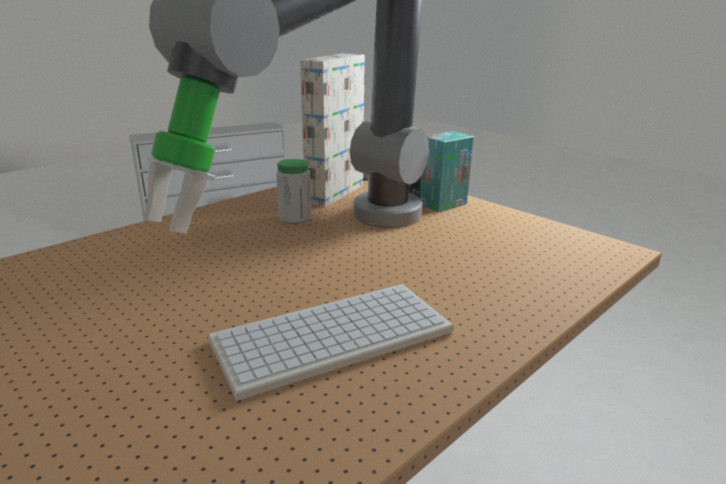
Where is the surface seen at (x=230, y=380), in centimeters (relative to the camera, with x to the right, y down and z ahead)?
(-15.3, 15.9, 61.8)

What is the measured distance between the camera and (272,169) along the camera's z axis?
2977 mm

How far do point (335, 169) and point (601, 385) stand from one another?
1.535m

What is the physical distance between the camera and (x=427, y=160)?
1138 millimetres

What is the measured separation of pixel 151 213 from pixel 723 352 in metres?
2.485

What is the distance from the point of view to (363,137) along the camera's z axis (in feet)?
3.441

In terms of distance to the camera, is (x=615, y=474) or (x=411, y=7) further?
(x=615, y=474)

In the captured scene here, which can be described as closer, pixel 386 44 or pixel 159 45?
pixel 159 45

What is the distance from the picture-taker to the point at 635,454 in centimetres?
177.7

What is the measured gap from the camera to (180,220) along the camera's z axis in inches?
26.43

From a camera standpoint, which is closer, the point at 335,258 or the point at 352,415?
the point at 352,415

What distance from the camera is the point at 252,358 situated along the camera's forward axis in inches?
25.55

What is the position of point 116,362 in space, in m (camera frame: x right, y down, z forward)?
(-0.305, 0.149, 0.665)

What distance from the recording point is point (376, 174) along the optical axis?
3.482 ft

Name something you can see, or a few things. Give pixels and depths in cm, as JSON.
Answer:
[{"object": "jar", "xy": [293, 190], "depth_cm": 104.8}, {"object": "box", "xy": [331, 123], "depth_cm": 112.1}]

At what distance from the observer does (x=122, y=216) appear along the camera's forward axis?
11.952 ft

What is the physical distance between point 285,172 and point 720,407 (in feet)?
6.257

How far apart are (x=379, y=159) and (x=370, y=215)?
0.112 m
